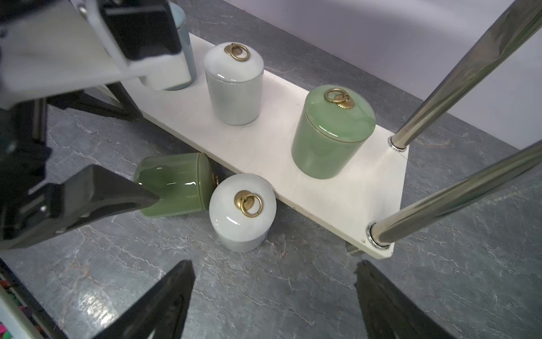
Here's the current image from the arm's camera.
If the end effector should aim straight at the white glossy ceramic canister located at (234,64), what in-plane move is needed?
4.7 cm to the left and 8.7 cm up should do it.
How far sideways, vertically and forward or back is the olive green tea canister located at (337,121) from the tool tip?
Move 6.5 cm to the right, 3.8 cm up and 12.9 cm forward.
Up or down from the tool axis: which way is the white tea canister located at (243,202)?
In gripper coordinates, pointing straight at the white tea canister located at (243,202) requires the gripper to move down.
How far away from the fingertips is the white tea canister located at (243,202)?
About 11.1 cm.
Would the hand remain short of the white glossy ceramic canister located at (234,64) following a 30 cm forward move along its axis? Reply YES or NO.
NO
